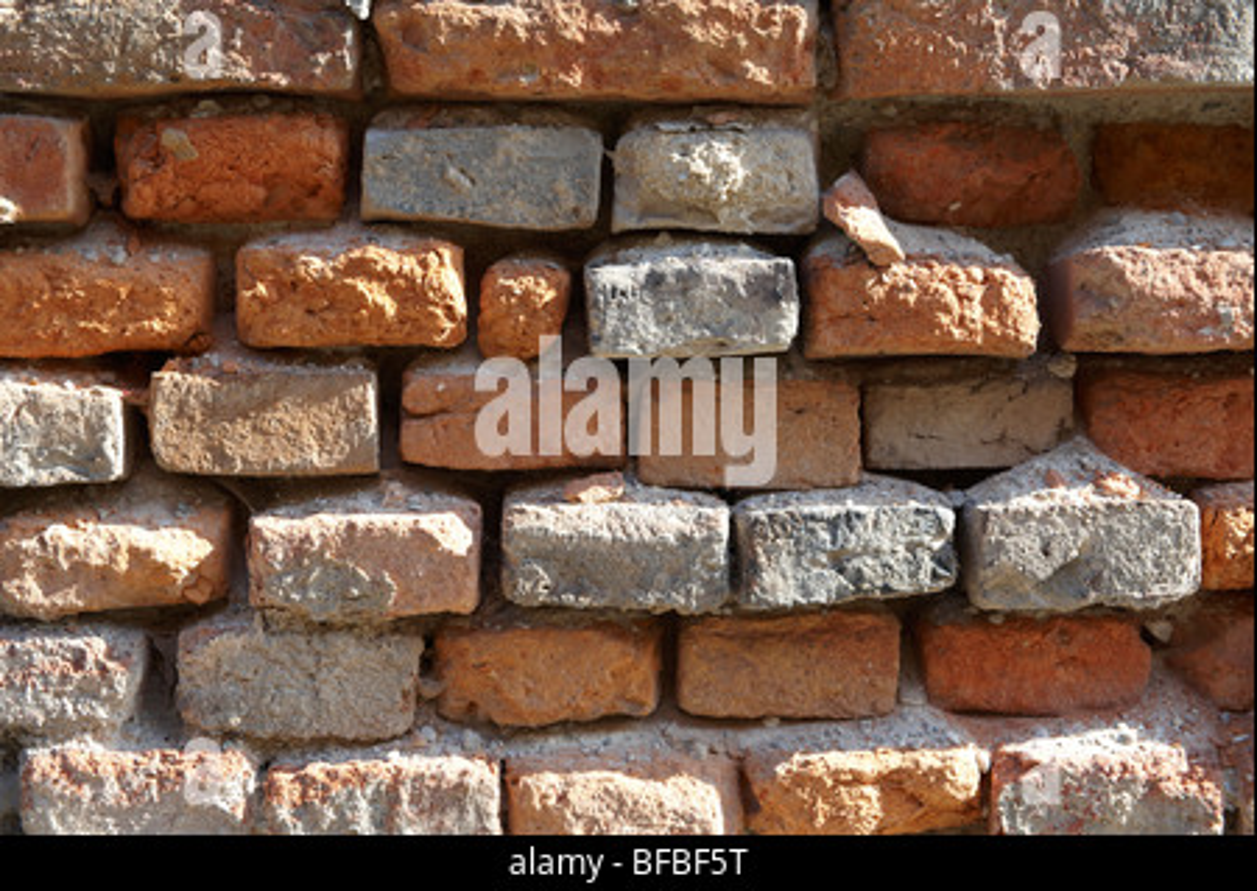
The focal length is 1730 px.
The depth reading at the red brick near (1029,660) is 0.885 m.
